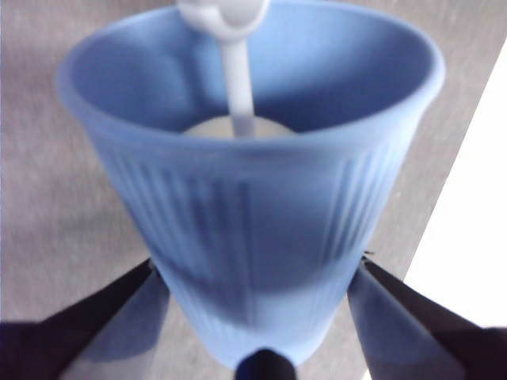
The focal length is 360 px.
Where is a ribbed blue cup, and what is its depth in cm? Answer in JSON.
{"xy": [256, 227], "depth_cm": 6.7}
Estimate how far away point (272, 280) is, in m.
0.081
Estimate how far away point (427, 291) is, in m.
0.719
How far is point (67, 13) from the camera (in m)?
0.158
